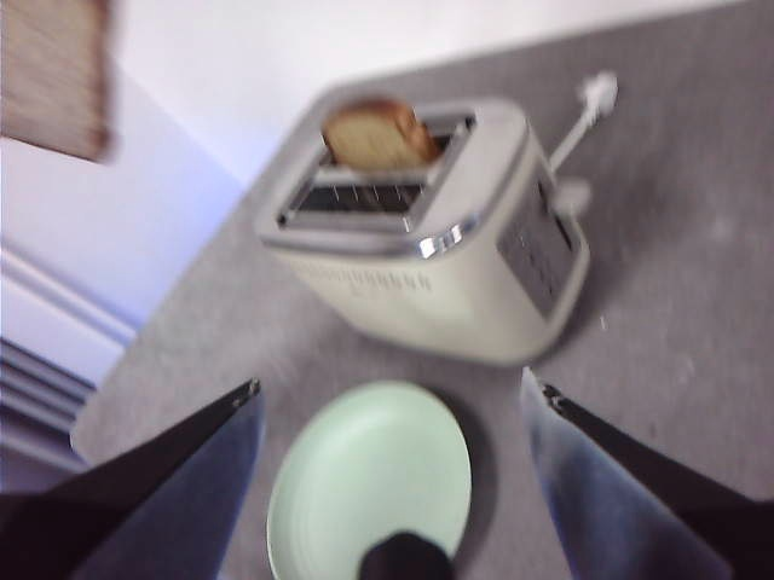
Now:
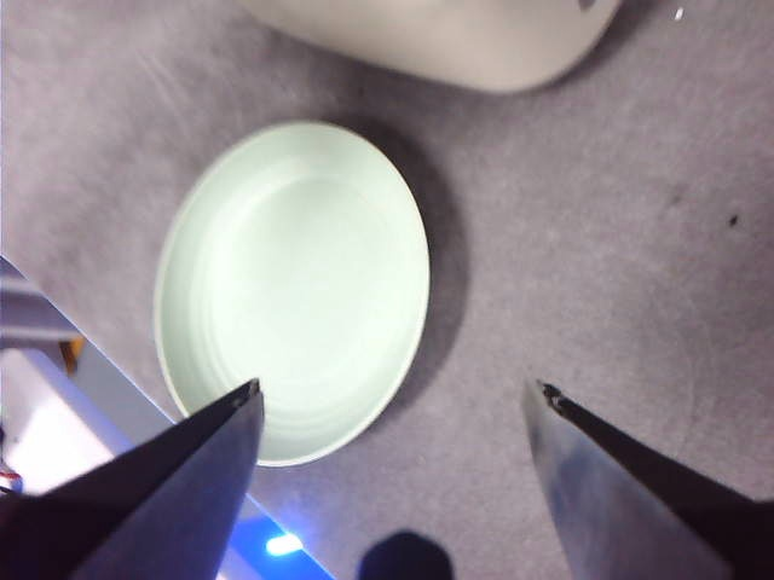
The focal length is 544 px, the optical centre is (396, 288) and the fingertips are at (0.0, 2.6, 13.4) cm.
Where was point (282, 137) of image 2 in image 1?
[367, 391]
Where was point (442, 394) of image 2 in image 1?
[485, 565]
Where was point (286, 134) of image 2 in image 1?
[370, 389]
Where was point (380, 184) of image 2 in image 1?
[434, 418]
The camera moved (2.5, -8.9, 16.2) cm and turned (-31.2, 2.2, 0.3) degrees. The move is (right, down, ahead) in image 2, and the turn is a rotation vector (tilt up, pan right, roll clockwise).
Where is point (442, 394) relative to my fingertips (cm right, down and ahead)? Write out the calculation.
Same point in image 1: (485, 565)
Lens distortion: small
With the camera's turn undone = (485, 565) rotated by (31.2, -2.2, -0.3) degrees = (455, 247)
Parallax in y = 247 - 394 = -147 px
Pixels from centre = 247 - 288 = -41 px
Depth = (focal length · move down - pixels from centre · move ahead) / parallax = (544 · (-8.9) - (-41) · 16.2) / (-147) = (-4841.6 - (-664.2)) / (-147) = -4177.4 / (-147) = 28.4 cm
Right of the camera = (x - centre x) · depth / focal length = (442 - 396) · 28.4 / 544 = 2.4 cm
Down from the camera = (y - centre y) · depth / focal length = (394 - 288) · 28.4 / 544 = 5.5 cm
From the fingertips = (right, down, depth) - fingertips = (2.4, 5.5, 28.4) - (0.0, 2.6, 13.4) = (2.4, 2.9, 15.0) cm
Between the fingers? no
